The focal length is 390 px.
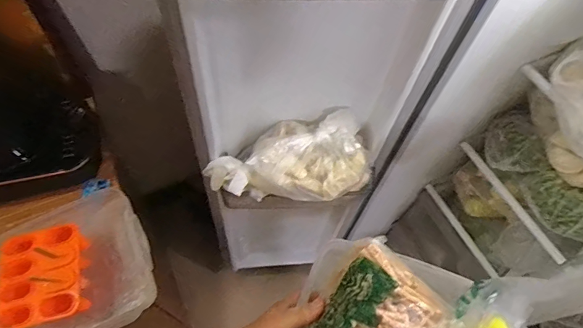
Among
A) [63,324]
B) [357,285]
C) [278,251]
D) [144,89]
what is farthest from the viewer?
[278,251]

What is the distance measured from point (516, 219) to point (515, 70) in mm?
333

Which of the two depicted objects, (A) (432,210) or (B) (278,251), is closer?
(A) (432,210)

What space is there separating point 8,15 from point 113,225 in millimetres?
386

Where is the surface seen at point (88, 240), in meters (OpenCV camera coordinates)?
(-0.338, 0.127, 0.655)

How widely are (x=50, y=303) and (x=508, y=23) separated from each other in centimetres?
76.8

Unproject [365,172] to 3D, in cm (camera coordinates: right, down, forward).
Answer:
(13.5, 1.6, 71.1)

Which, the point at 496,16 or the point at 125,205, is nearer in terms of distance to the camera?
the point at 496,16

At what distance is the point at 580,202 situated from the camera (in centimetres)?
69.0

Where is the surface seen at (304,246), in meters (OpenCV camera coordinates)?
(0.044, 0.285, 1.360)

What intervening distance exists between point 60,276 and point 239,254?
71.9cm

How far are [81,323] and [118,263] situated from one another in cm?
10.1

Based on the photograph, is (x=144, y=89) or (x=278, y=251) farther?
(x=278, y=251)

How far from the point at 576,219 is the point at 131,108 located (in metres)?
1.02

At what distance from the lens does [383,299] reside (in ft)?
1.27

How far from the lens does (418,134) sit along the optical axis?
77.9 centimetres

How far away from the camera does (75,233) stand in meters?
0.62

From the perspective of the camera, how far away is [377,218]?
115.5 cm

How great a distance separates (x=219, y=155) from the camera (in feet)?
2.29

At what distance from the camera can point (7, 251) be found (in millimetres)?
604

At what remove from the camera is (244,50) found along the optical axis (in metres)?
0.56

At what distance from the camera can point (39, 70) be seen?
0.76 m

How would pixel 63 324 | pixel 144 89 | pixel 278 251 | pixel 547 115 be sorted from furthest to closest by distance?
pixel 278 251
pixel 144 89
pixel 547 115
pixel 63 324
